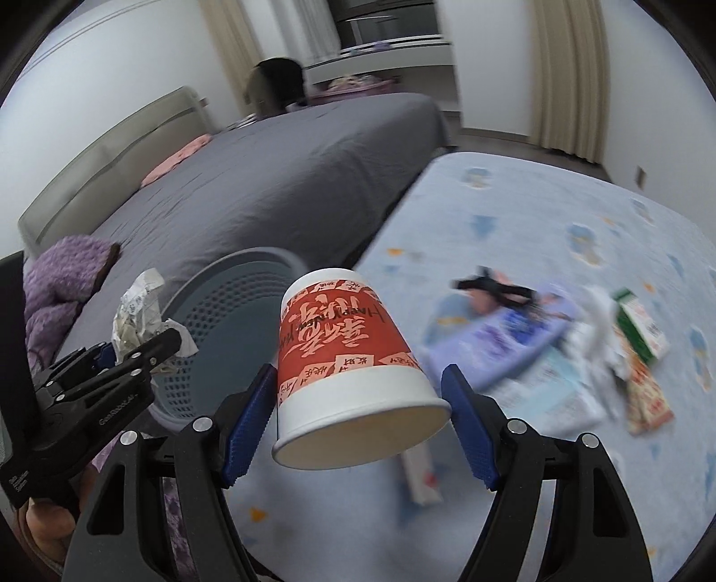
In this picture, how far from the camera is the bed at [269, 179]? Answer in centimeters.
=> 53.4
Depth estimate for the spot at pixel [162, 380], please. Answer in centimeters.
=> 29.3
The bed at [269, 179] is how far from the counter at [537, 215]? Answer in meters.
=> 0.520
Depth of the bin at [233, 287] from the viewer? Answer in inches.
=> 15.8
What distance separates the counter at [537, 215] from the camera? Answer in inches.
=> 12.2
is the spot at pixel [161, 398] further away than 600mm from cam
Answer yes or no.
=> No
